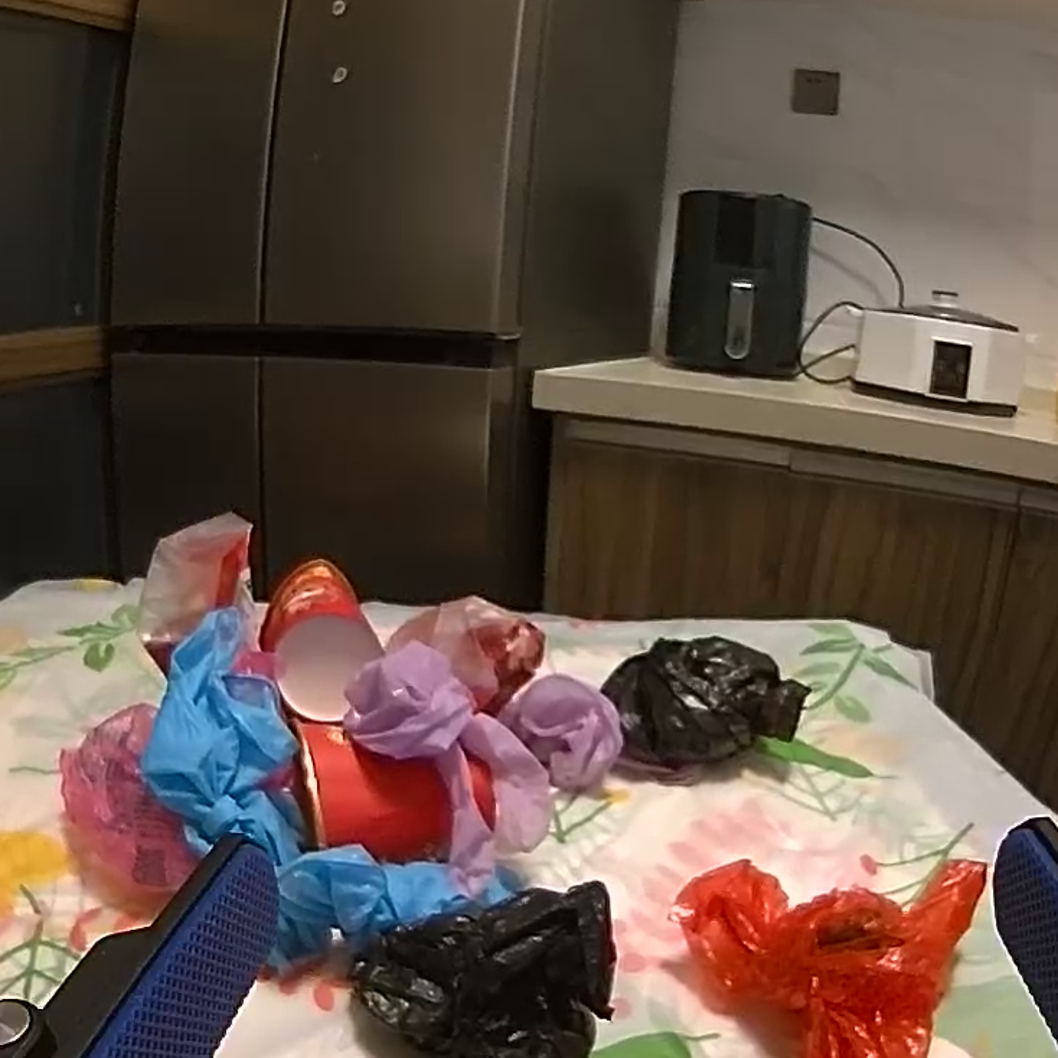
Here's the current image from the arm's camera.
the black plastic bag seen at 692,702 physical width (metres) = 0.091
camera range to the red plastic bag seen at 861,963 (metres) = 0.276
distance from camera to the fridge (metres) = 0.928
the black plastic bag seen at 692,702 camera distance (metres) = 0.453
